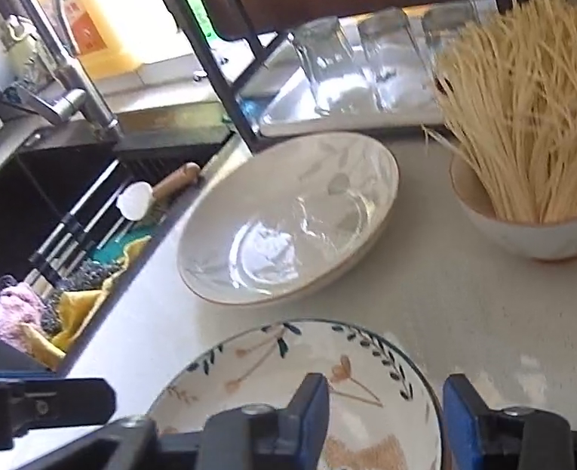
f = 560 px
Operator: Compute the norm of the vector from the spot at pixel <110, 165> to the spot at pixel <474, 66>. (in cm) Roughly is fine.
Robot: About 59 cm.
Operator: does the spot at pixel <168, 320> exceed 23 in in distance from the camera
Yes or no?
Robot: No
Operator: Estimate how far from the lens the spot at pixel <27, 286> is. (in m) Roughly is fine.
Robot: Around 0.67 m.
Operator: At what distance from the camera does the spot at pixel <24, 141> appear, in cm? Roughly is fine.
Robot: About 107 cm.
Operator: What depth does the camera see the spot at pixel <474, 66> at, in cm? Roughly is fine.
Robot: 32 cm from the camera.
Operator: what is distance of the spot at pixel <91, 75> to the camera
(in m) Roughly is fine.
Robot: Somewhere near 0.90 m.
